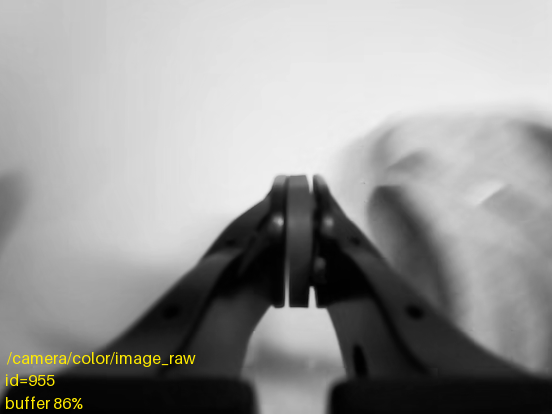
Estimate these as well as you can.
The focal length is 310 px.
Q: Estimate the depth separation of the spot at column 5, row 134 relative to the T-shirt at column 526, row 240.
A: 16.3 cm.
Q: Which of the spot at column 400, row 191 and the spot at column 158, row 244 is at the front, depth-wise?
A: The spot at column 400, row 191.
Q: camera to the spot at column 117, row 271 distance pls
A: 27.2 cm.
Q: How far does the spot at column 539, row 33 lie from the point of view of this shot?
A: 15.3 cm.
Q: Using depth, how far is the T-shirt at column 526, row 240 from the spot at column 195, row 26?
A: 26.4 cm.
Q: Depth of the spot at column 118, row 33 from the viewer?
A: 27.6 cm.
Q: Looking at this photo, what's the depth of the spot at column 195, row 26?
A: 24.3 cm.
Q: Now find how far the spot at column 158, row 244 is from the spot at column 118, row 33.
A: 18.5 cm.
